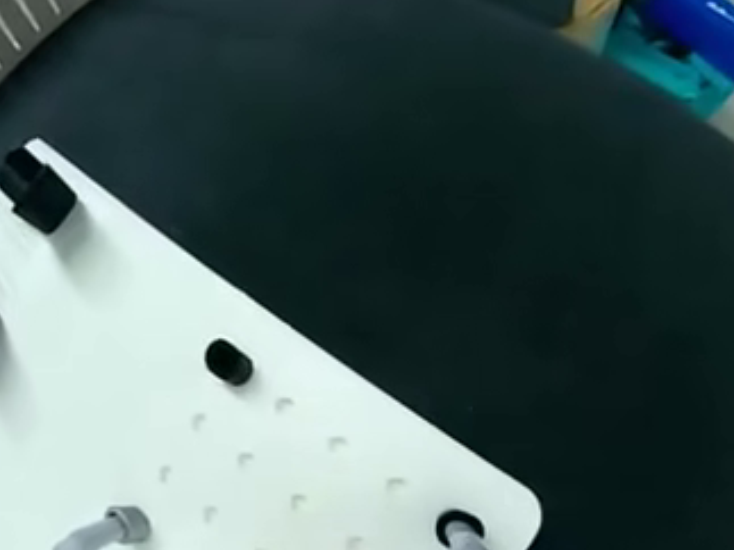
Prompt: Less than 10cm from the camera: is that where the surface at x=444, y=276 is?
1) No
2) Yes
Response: 1) No

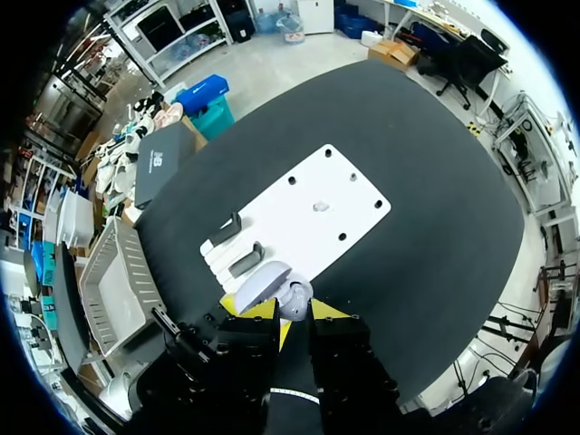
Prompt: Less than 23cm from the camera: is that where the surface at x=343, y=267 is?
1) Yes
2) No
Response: 2) No

